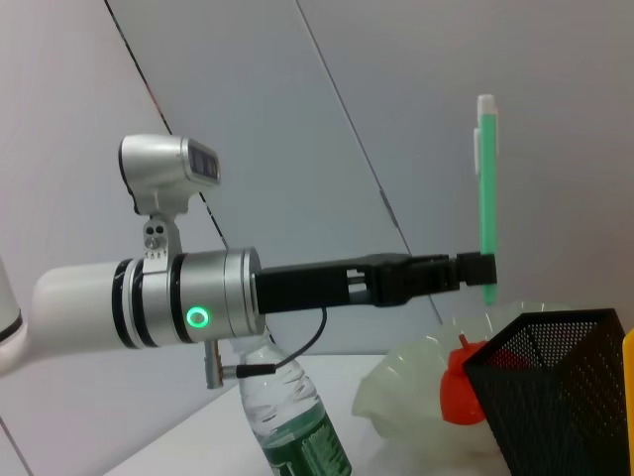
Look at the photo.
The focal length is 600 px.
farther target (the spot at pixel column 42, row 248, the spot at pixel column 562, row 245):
The spot at pixel column 42, row 248
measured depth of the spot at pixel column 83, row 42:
91.3cm
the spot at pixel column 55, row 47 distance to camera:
89.1cm
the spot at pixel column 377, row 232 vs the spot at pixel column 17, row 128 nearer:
The spot at pixel column 377, row 232
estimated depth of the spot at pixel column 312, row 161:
74.9cm
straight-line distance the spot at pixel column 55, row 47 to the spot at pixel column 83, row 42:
4.2cm
